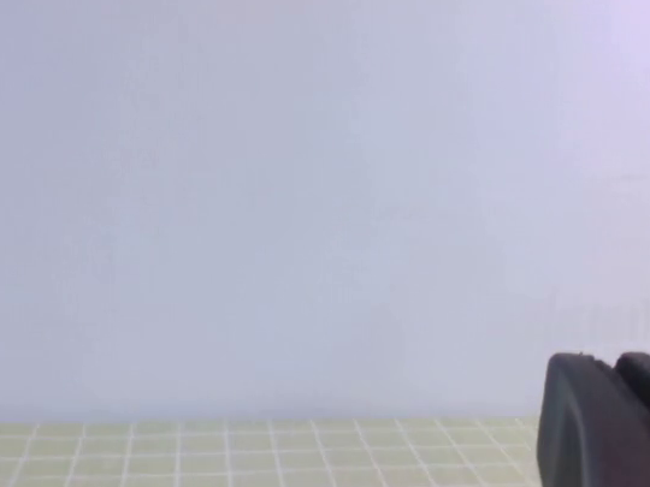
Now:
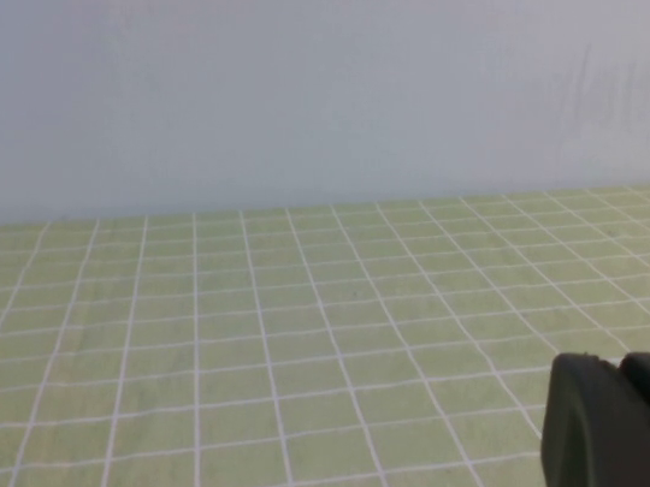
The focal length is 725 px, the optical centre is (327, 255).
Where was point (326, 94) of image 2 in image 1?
[315, 318]
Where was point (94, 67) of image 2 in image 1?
[103, 285]
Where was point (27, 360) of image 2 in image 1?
out of view
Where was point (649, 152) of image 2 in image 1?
hidden
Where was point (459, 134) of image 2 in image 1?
[436, 360]
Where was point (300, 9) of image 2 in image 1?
[296, 245]
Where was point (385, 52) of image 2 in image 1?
[371, 285]
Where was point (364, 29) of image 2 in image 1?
[353, 264]
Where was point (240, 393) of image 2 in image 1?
out of view
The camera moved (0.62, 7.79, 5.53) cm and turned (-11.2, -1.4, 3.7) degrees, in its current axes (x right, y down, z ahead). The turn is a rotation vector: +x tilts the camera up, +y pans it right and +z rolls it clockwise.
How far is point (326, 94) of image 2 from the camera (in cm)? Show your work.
In image 1: (315, 318)
Lens distortion: small
Corrected for the turn = (315, 318) rotated by (11.2, 1.4, -3.7) degrees = (332, 176)
Disparity in y = 176 - 94 = 82 px
Pixels from centre = 176 - 255 = -79 px
Depth = (focal length × move down - pixels from centre × move ahead) / disparity = (725 × 7.79 - (-79) × 5.53) / 82 = (5647.75 - (-436.87)) / 82 = 6084.62 / 82 = 74.2 cm
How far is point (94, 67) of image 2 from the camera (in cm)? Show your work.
In image 1: (103, 285)
Lens distortion: small
Corrected for the turn = (103, 285) rotated by (11.2, 1.4, -3.7) degrees = (118, 157)
Disparity in y = 157 - 67 = 90 px
Pixels from centre = 157 - 255 = -98 px
Depth = (focal length × move down - pixels from centre × move ahead) / disparity = (725 × 7.79 - (-98) × 5.53) / 90 = (5647.75 - (-541.94)) / 90 = 6189.69 / 90 = 68.8 cm
